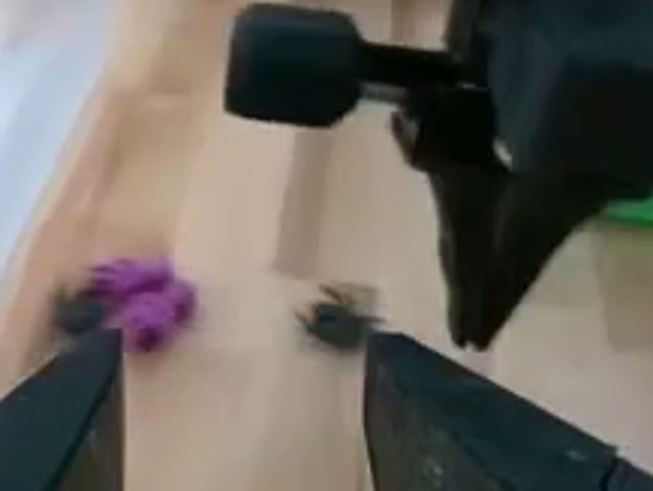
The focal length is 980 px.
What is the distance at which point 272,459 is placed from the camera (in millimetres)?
338

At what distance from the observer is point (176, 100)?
1.633ft

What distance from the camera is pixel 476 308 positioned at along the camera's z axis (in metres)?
0.328

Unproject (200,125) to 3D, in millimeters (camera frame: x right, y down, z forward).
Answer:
(-64, -60, 483)

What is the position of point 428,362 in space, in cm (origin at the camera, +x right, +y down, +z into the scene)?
(1.0, 1.1, 10.0)

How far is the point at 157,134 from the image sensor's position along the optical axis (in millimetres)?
473

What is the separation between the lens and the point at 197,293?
385 millimetres

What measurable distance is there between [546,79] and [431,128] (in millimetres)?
62

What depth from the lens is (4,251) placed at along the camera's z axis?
0.389 meters

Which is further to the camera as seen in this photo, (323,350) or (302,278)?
(302,278)

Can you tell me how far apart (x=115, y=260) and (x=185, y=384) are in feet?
0.210

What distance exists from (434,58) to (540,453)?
0.761 ft

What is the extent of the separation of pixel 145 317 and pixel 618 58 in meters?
0.204

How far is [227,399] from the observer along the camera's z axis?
0.355 m

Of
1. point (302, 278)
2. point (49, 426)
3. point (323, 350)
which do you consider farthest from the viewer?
point (302, 278)

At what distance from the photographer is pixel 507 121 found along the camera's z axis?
0.835 feet

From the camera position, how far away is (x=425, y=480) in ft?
0.297

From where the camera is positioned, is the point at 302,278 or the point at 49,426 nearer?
the point at 49,426

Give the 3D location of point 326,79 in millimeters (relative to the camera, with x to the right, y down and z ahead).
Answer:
(-1, -47, 281)

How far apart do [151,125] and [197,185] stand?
5.4 cm

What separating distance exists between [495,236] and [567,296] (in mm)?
108

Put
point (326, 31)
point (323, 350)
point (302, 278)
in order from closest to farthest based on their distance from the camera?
point (326, 31) < point (323, 350) < point (302, 278)
